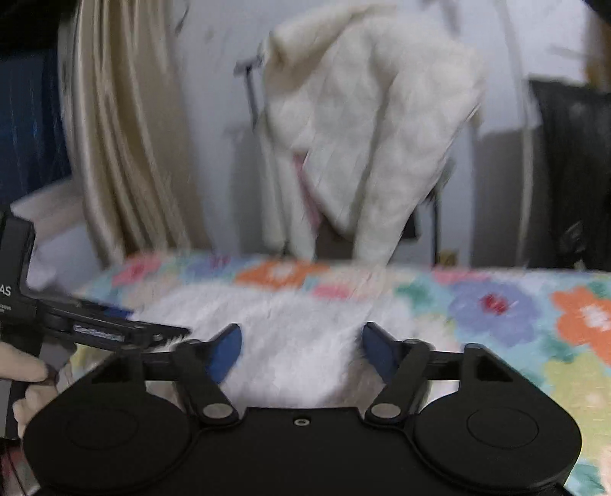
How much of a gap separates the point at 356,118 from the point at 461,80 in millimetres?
267

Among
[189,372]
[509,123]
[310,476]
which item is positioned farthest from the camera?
[509,123]

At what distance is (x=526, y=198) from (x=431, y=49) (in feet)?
1.55

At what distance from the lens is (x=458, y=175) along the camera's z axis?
0.83m

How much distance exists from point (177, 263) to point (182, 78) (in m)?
1.07

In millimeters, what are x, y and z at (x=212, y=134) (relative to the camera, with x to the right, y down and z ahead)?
(-400, -626, 1238)

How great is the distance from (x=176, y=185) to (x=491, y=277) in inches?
47.73

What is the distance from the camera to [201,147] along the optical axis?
1.30 m

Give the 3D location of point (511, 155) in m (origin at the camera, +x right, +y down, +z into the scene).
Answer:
(0.700, -0.356, 0.687)

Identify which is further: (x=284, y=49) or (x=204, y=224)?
(x=204, y=224)

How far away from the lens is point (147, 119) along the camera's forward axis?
0.98 meters

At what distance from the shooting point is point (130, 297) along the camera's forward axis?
59.7 centimetres

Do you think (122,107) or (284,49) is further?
(122,107)

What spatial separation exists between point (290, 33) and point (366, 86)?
0.690 feet

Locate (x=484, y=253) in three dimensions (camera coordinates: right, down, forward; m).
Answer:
(0.692, -0.044, 0.893)

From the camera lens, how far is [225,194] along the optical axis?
1.36 meters

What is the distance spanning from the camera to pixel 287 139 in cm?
66.7

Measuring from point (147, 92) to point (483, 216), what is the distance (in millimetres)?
1422

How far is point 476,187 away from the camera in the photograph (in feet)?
2.66

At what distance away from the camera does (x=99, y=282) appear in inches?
28.64

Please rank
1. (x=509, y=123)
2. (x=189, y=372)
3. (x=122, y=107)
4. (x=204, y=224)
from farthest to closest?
(x=204, y=224)
(x=122, y=107)
(x=509, y=123)
(x=189, y=372)

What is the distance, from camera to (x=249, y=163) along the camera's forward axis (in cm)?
122.9

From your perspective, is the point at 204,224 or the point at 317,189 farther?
the point at 204,224
